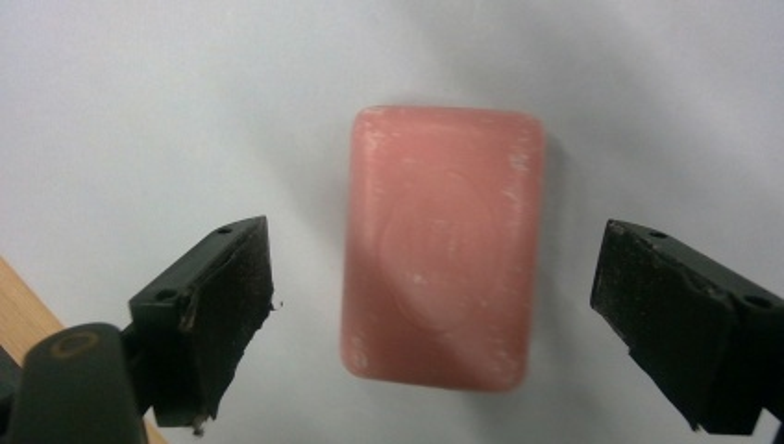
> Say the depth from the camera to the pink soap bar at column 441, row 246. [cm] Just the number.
10.8
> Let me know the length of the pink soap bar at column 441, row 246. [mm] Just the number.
77
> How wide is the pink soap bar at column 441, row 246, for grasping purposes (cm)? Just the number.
5.2
